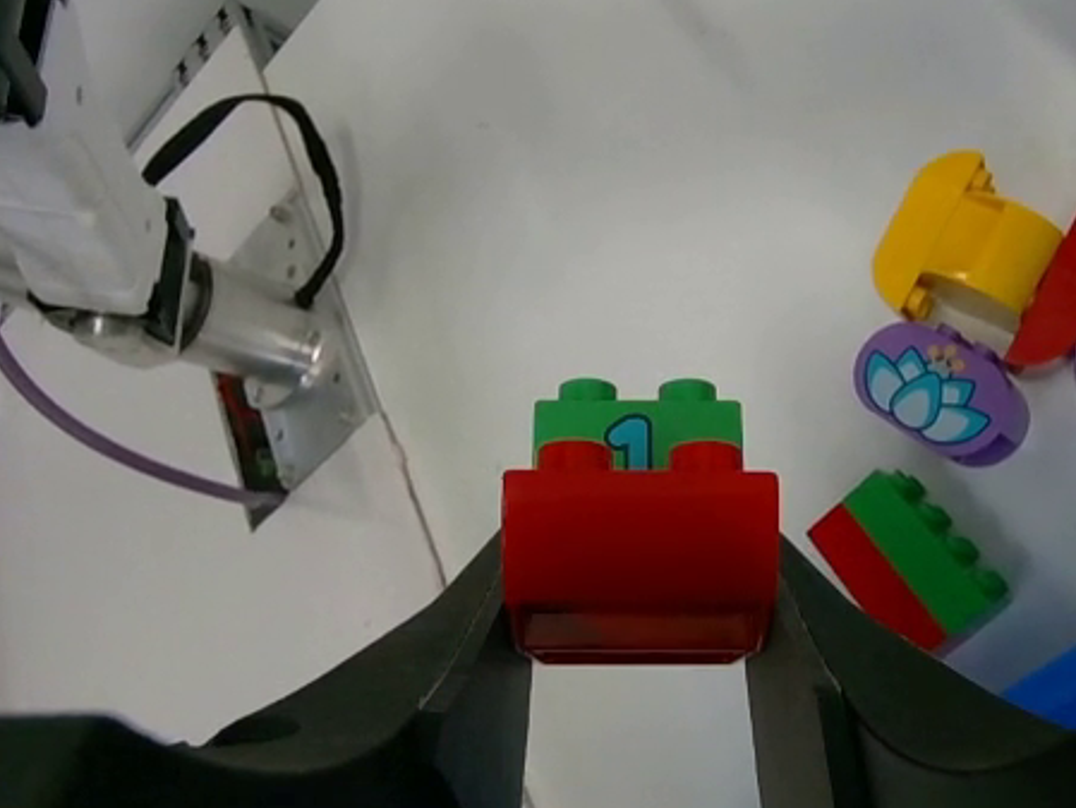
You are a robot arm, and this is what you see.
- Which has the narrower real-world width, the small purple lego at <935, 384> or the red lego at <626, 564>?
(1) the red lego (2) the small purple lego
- 1
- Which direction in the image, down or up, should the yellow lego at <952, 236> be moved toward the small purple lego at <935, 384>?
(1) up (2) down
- 2
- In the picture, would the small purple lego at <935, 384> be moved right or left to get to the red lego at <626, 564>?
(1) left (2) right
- 1
